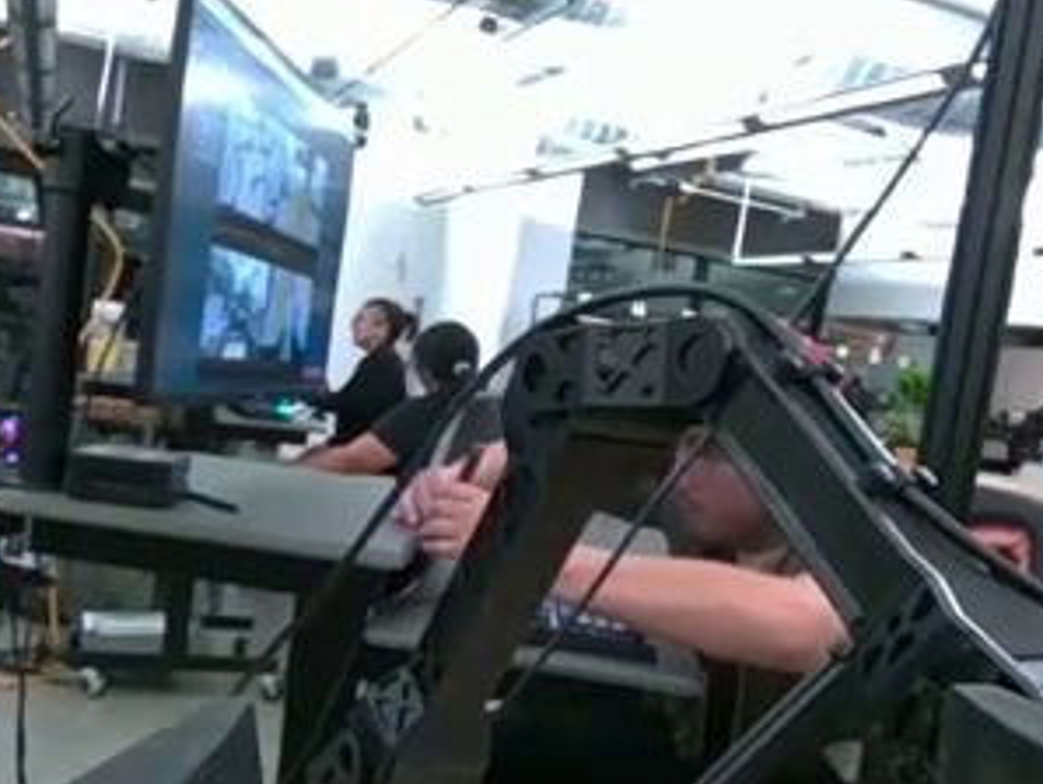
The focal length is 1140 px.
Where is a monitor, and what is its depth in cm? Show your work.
Position in the image: (257, 155)
Edges: (229, 399), (269, 47)
Size in the image = √((269 - 229)² + (399 - 47)²) = 354 px
Real size ≈ 40.5 cm
Depth = focal length · real size / size in the image = 1140 · 40.5 / 354 = 130.4 cm
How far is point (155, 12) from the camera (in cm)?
491.5
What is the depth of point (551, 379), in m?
0.52
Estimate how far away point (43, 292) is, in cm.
125.6
